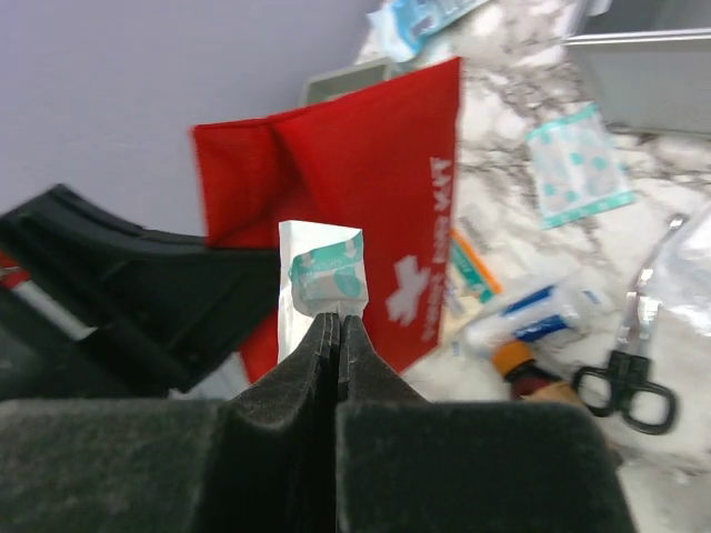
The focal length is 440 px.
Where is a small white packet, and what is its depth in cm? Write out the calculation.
Position in the image: (322, 254)
Endpoints: (280, 291), (367, 291)
Size in pixels = 367 - 280 = 87 px
Physical size ≈ 3.1 cm
Depth = focal length · physical size / size in pixels = 440 · 3.1 / 87 = 15.7 cm
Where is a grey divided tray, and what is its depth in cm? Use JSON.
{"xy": [640, 52], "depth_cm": 22.4}
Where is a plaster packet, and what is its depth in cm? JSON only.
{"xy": [581, 178], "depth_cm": 33.5}
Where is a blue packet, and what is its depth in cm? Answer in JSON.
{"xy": [403, 24], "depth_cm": 47.2}
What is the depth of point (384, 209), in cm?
19.1
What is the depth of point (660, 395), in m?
0.277
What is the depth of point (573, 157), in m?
0.342
